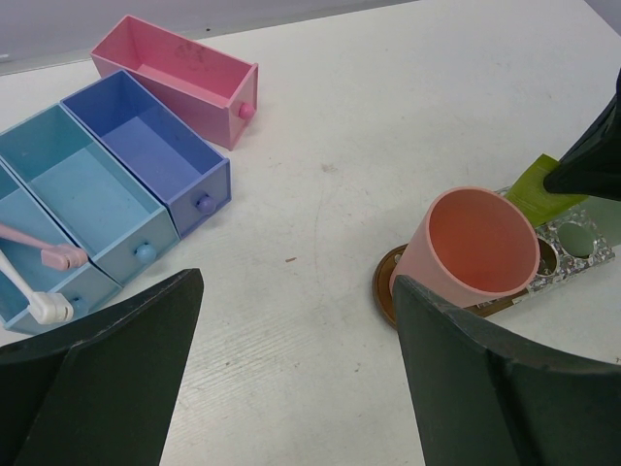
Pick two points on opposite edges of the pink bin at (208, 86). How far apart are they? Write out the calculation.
True size ≈ 18.3 cm
Edge pixels: (113, 30), (253, 115)
Size in pixels = √((253 − 113)² + (115 − 30)²) = 164 px
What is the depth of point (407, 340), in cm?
12.7
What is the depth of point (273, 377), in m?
0.36
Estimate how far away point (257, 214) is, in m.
0.43
